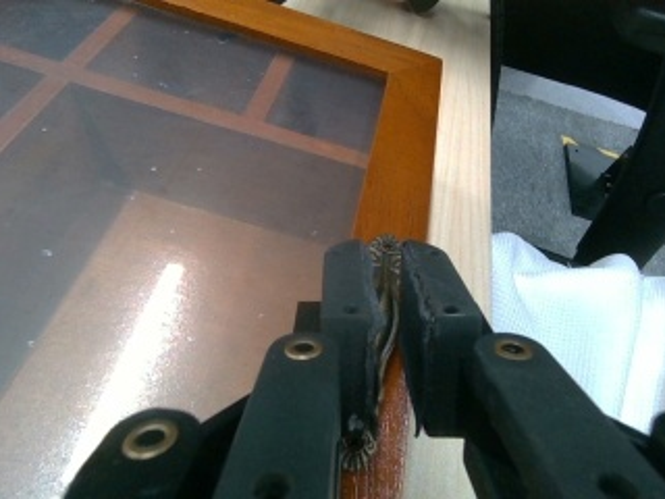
Which one is less deep in the scene, the point located at x=626, y=333 or the surface at x=21, y=258? Reply in plain English.
Answer: The nearer one is the surface at x=21, y=258.
how far between the point located at x=626, y=333 and the surface at x=645, y=402
(in m) Reply in plain English.
Answer: It's about 0.036 m.
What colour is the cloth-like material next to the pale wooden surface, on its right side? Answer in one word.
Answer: White
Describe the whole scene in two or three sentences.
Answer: Two black gripper jaws are closed around an ornate metal piece at the edge of a brown wooden frame with a clear panel. Light reflects off the panel, and wooden dividers show in the upper part. To the right are a pale wooden surface, some white material and a grey floor.
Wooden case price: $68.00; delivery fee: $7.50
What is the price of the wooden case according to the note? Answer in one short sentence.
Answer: The wooden case costs $68.00.
Let me know the depth of the surface at x=645, y=402. (in m) Reply in plain English.
Answer: Maybe 0.226 m.
In terms of depth, which comes first from the camera: the surface at x=483, y=169 or the surface at x=71, y=342? Reply in plain English.
Answer: The surface at x=71, y=342 is closer.
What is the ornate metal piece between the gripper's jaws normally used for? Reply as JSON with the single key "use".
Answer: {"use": "pulling something open by hand"}
